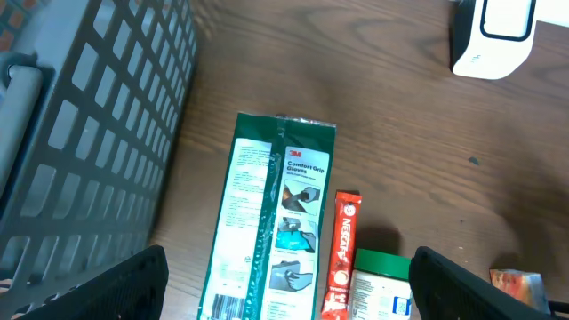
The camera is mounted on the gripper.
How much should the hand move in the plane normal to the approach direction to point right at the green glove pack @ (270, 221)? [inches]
It's 0.8 in to the left and 6.1 in down in the gripper's frame.
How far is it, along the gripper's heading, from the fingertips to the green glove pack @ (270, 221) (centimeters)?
Looks like 21.9 cm.
